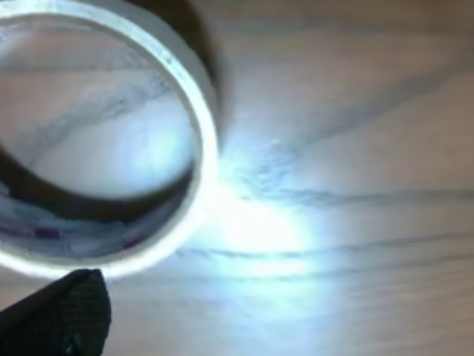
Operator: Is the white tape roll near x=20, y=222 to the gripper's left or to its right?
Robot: left
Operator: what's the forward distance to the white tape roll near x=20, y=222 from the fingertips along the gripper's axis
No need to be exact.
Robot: roughly 0.06 m
